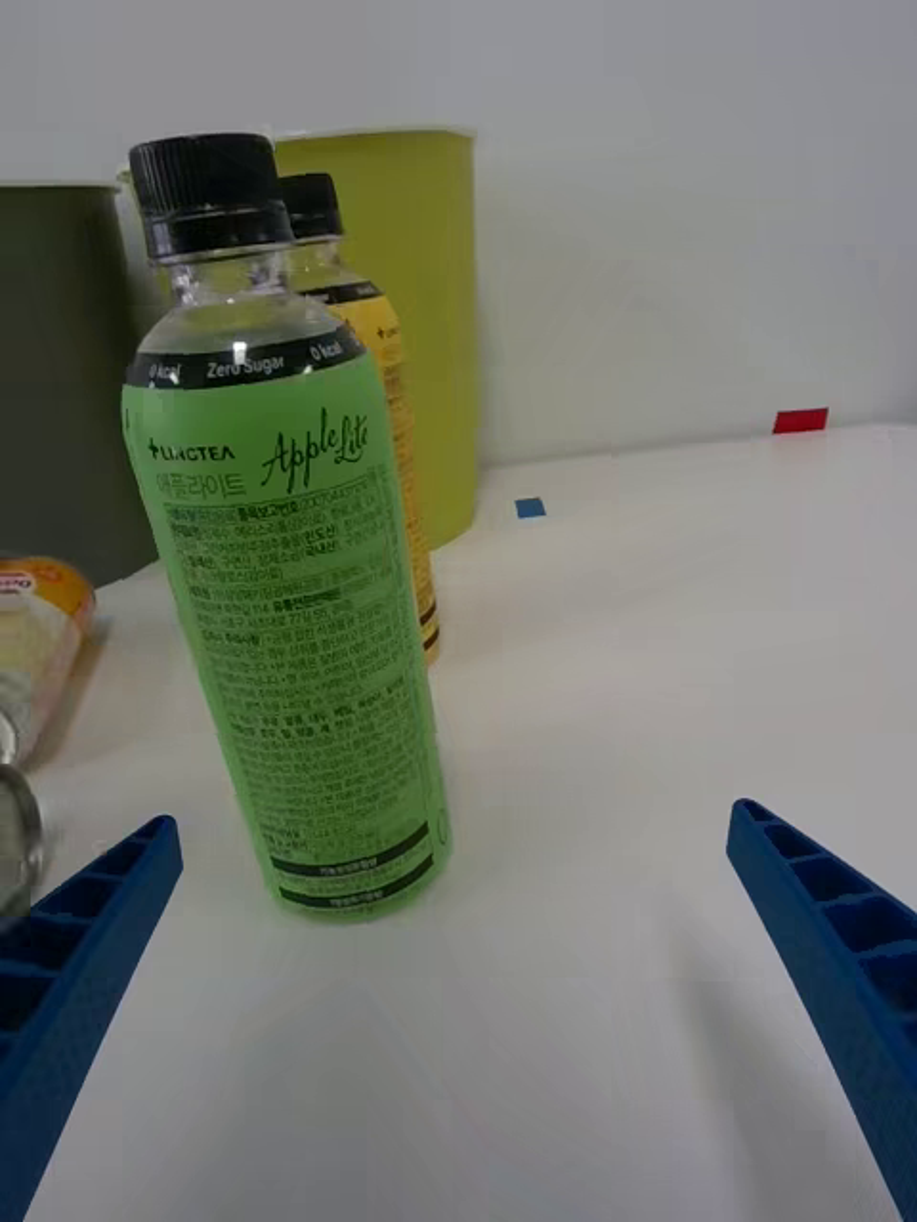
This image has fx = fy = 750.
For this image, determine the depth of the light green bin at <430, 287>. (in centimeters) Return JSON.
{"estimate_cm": 41.0}
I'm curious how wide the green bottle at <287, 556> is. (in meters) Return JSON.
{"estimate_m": 0.059}
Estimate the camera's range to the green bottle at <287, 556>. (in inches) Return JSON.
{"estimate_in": 6.6}
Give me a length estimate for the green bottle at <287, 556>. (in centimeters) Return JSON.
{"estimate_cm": 19.7}
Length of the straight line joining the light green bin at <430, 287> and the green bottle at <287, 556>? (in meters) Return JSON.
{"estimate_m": 0.294}
